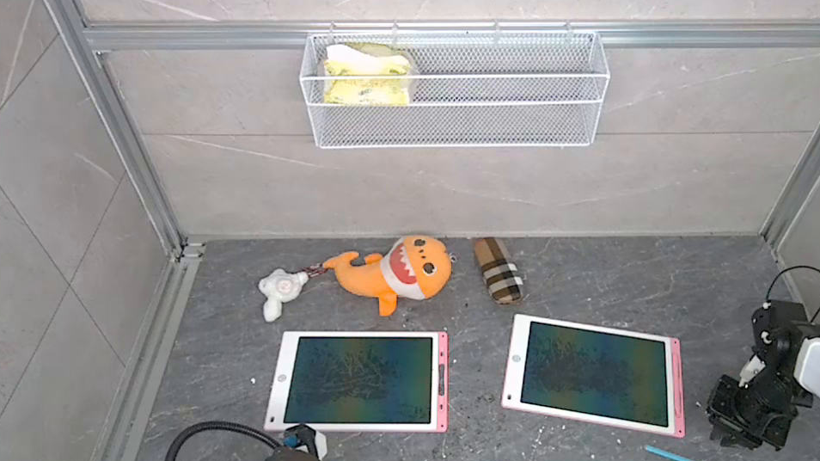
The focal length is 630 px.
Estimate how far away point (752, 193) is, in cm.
118.9
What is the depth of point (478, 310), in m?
1.12
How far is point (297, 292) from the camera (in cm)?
111.4
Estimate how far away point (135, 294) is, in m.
1.18
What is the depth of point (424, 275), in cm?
107.6
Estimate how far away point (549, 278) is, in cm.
116.7
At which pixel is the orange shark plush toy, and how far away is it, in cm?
(417, 267), 107.3 cm
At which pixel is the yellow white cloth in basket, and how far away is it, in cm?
(362, 75), 88.6 cm
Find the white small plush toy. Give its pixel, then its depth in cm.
(278, 286), 109.9 cm
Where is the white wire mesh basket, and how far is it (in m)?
(396, 87), 0.881 m
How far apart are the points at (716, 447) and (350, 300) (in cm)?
64.9
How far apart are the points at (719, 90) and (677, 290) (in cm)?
35.0
